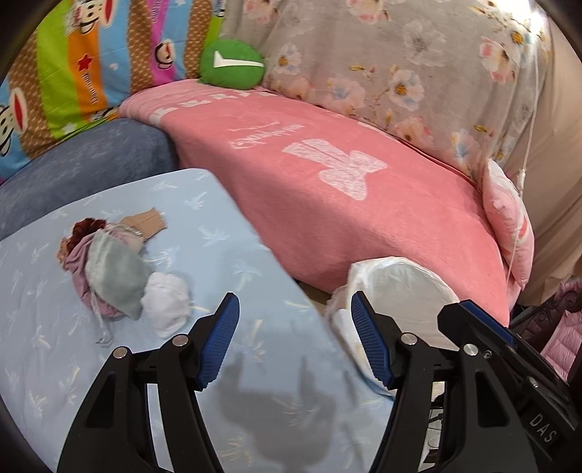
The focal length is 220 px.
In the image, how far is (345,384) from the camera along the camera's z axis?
0.217 meters

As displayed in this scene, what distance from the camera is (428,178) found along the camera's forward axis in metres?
0.620

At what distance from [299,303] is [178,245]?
19.4 centimetres

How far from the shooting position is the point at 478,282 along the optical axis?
1.136ft

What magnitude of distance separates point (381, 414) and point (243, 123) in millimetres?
697

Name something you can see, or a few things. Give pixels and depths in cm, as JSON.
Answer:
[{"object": "white tick", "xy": [226, 62], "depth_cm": 82.4}, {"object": "pale blue cloth", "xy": [225, 276], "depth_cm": 28.6}, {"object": "floral cover", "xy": [400, 65], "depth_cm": 62.4}, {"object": "pink blanket", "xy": [327, 203], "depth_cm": 40.9}]

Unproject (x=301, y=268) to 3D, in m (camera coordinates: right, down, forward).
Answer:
(0.012, 0.070, 0.502)

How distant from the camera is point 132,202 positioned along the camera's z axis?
12.97 inches

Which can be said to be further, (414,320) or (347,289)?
(414,320)

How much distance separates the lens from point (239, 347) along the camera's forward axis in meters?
0.224

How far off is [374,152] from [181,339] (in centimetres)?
70.6

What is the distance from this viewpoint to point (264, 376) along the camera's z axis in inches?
8.18

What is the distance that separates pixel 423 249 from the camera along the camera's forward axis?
369 millimetres

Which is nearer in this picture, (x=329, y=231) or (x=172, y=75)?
(x=329, y=231)

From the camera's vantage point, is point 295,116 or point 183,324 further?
point 295,116

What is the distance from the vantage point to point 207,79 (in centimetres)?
86.8

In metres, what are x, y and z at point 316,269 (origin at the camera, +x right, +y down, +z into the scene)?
(0.045, 0.068, 0.481)

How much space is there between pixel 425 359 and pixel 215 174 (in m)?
0.555
